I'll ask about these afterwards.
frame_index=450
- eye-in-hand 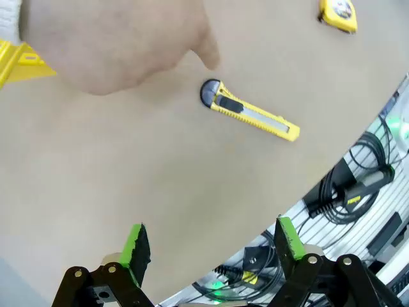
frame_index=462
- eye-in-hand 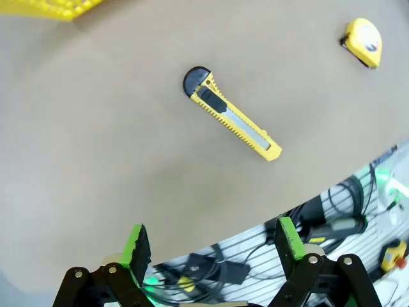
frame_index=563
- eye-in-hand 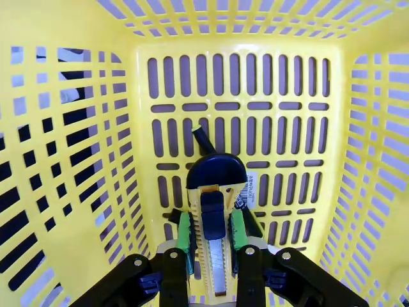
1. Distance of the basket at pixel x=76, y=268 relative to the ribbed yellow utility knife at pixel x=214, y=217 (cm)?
About 9.2 cm apart.
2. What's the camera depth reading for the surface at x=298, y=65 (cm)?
17.8 cm, roughly.
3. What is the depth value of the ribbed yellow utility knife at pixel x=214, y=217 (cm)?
The depth is 13.6 cm.
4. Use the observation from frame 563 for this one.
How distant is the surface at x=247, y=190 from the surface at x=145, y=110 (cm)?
Around 11.8 cm, point to point.
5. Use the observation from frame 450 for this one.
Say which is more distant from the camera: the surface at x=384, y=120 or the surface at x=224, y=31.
The surface at x=384, y=120.
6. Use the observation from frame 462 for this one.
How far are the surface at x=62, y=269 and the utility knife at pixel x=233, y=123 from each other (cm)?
My estimate is 36.8 cm.
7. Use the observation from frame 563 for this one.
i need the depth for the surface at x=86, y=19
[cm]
About 10.0 cm.
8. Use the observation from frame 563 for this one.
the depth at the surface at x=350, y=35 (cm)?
Approximately 13.4 cm.
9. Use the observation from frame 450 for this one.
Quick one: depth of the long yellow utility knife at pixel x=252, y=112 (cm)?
The camera is 29.4 cm from the long yellow utility knife at pixel x=252, y=112.
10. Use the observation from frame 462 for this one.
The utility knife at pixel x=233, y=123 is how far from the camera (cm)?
Somewhere near 26.0 cm.
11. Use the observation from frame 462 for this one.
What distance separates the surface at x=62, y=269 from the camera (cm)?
31.3 cm or so.
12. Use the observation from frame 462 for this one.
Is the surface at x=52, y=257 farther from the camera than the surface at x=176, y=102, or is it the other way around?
The surface at x=52, y=257 is further away.
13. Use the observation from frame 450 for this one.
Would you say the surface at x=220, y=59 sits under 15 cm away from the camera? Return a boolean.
false
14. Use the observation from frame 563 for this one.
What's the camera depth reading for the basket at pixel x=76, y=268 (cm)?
The basket at pixel x=76, y=268 sits about 11.4 cm away.
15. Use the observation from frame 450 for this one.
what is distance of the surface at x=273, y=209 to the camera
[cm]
Close to 33.2 cm.
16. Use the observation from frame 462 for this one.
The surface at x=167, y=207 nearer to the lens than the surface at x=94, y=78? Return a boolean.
false
